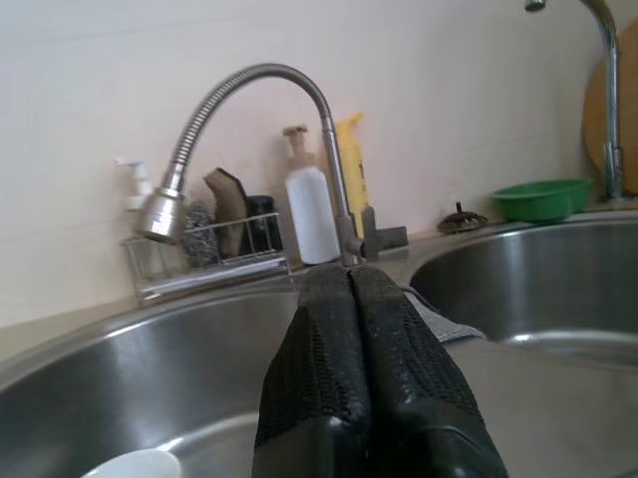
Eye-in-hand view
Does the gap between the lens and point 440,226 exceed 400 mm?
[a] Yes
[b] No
a
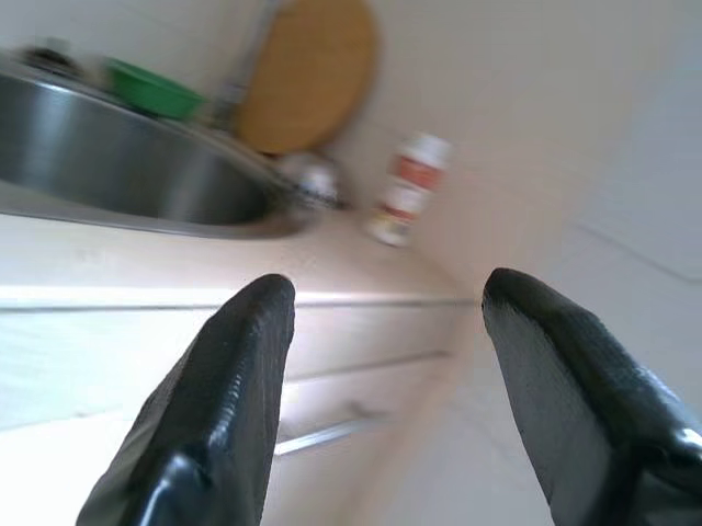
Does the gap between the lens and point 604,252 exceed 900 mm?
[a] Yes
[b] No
b
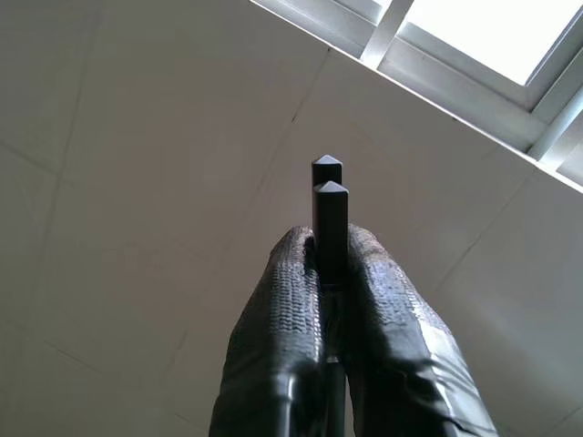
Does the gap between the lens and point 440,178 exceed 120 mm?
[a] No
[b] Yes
b
